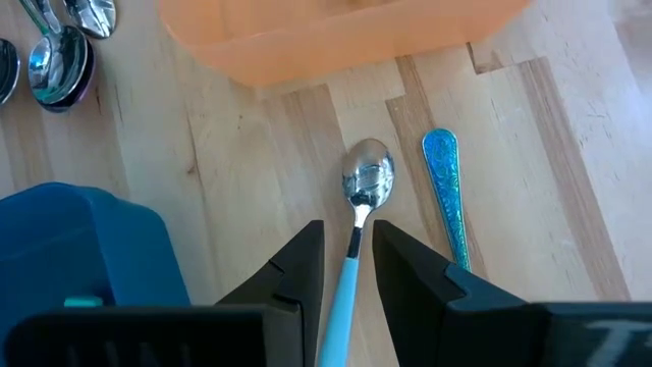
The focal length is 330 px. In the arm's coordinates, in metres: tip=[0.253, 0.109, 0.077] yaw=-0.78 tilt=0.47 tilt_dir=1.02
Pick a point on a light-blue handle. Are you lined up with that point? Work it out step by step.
Light-blue handle: at (340, 314)
Going straight down, the gripper lands at: (360, 228)
Error right in the picture: about -0.012 m
Error up in the picture: about -0.048 m
Picture right, in the arm's axes = (cos(yaw), sin(yaw)) = (cos(-0.78), sin(-0.78)) = (0.711, -0.703)
Picture up, in the arm's axes = (-sin(yaw), cos(yaw)) = (0.703, 0.711)
Move = error right * picture right + error up * picture up = -0.012 * (0.711, -0.703) + (-0.048) * (0.703, 0.711) = (-0.042, -0.026) m
Target = tip + move = (0.253, 0.109) + (-0.042, -0.026) = (0.211, 0.083) m
Length of the move = sqrt((-0.042)^2 + (-0.026)^2) = 0.049 m
Lined up (within 0.02 m)? 0.049 >= 0.02, so no
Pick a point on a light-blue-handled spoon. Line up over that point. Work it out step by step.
Light-blue-handled spoon: at (368, 169)
Going straight down, the gripper lands at: (360, 228)
Error right in the picture: about 0.005 m
Error up in the picture: about 0.033 m
Picture right, in the arm's axes = (cos(yaw), sin(yaw)) = (cos(-0.78), sin(-0.78)) = (0.711, -0.703)
Picture up, in the arm's axes = (-sin(yaw), cos(yaw)) = (0.703, 0.711)
Move = error right * picture right + error up * picture up = 0.005 * (0.711, -0.703) + 0.033 * (0.703, 0.711) = (0.027, 0.020) m
Target = tip + move = (0.253, 0.109) + (0.027, 0.020) = (0.280, 0.129) m
Length of the move = sqrt(0.027^2 + 0.020^2) = 0.034 m
Lined up before moving (within 0.02 m)? 0.034 >= 0.02, so no
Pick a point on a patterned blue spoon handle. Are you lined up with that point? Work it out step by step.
Patterned blue spoon handle: at (440, 141)
Going straight down, the gripper lands at: (360, 228)
Error right in the picture: about 0.047 m
Error up in the picture: about 0.049 m
Picture right, in the arm's axes = (cos(yaw), sin(yaw)) = (cos(-0.78), sin(-0.78)) = (0.711, -0.703)
Picture up, in the arm's axes = (-sin(yaw), cos(yaw)) = (0.703, 0.711)
Move = error right * picture right + error up * picture up = 0.047 * (0.711, -0.703) + 0.049 * (0.703, 0.711) = (0.068, 0.002) m
Target = tip + move = (0.253, 0.109) + (0.068, 0.002) = (0.321, 0.111) m
Length of the move = sqrt(0.068^2 + 0.002^2) = 0.068 m
Lined up (within 0.02 m)? 0.068 >= 0.02, so no
